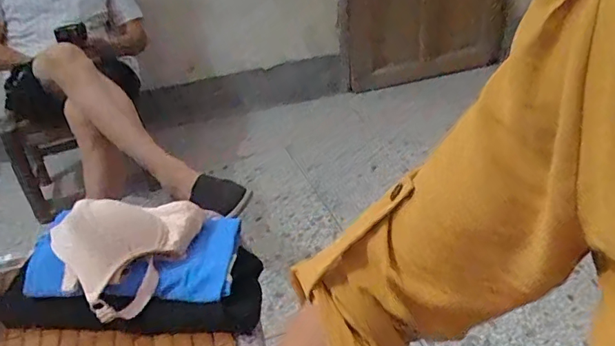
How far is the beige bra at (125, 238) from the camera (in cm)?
59.1
